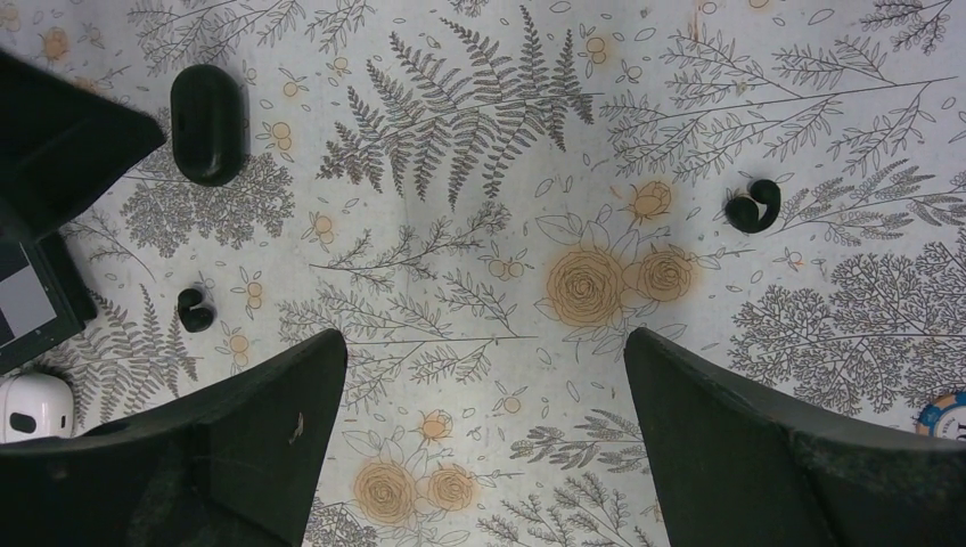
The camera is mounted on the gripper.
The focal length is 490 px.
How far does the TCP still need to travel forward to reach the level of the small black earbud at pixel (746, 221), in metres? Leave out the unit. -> 0.094
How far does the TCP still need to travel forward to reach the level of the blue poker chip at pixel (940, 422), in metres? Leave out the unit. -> 0.017
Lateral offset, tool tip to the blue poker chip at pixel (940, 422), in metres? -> 0.221 right
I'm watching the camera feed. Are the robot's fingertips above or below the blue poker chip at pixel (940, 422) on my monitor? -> above
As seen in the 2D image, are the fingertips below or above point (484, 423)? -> above
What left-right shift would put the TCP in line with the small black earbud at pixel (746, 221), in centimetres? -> 12.8 right
